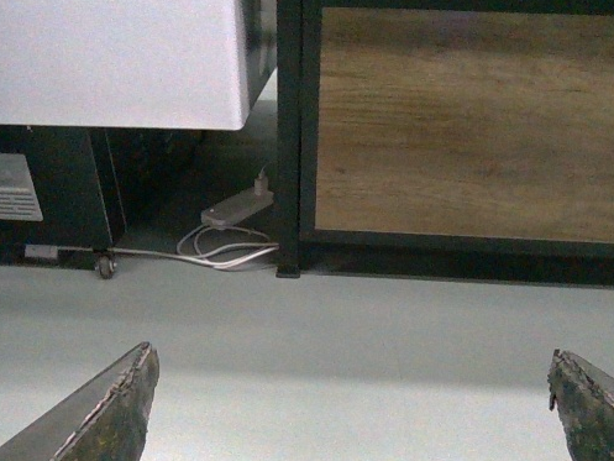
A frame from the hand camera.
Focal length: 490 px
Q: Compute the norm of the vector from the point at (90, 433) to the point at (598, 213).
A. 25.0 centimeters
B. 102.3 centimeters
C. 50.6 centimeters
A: B.
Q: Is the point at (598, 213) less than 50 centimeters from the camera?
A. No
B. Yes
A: A.
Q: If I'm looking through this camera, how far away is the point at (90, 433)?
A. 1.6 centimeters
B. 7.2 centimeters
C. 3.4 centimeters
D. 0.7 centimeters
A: B.
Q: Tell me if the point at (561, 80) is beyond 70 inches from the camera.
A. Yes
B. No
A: B.
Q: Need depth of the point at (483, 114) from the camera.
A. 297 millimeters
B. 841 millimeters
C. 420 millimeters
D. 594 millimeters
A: B.
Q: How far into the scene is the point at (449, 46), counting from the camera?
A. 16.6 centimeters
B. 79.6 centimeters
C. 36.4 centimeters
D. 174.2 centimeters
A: B.
